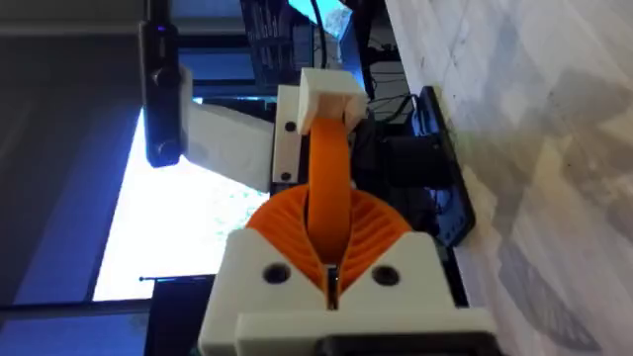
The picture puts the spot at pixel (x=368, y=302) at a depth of 0.3 feet.
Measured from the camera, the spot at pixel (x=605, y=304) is 0.7 feet away.
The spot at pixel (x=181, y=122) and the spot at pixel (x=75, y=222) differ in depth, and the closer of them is the spot at pixel (x=181, y=122).
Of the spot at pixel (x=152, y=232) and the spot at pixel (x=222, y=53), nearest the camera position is the spot at pixel (x=152, y=232).
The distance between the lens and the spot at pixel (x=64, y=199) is 7.5 feet.
